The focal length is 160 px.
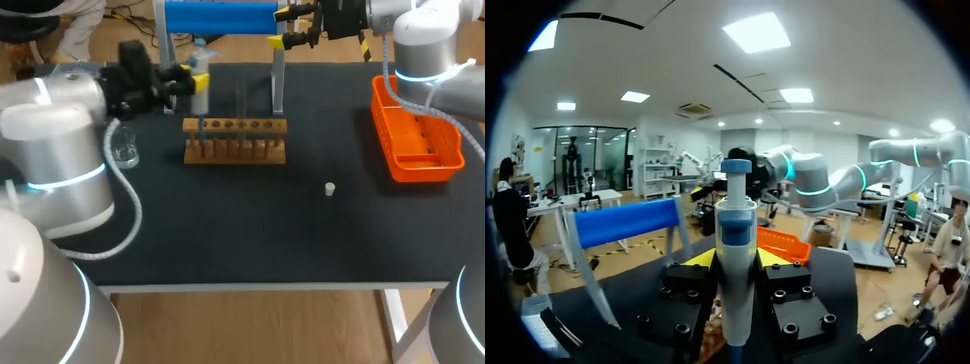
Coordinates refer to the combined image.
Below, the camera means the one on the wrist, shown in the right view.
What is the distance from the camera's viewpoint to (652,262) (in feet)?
1.600

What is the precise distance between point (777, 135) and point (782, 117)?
1.402 m

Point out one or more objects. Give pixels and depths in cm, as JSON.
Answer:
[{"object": "pipette", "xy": [736, 259], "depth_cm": 8.8}]

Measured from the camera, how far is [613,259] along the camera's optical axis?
135.9cm

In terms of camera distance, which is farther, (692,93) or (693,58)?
(692,93)

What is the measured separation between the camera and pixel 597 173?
3913 mm

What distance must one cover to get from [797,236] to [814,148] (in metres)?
3.288

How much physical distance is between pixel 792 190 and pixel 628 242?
11.660 ft

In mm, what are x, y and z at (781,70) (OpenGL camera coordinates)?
(704, 1811, -1864)

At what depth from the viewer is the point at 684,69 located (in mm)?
1913

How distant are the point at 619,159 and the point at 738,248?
6.184 metres

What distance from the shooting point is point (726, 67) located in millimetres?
1911

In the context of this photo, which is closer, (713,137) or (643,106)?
(643,106)

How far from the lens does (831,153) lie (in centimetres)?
435.6

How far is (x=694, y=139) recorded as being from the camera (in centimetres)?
558.3

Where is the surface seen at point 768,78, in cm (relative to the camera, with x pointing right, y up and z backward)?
(55.3, 187.0, -219.2)

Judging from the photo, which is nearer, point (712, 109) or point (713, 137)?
point (712, 109)

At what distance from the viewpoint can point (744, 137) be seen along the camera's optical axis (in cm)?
595.0
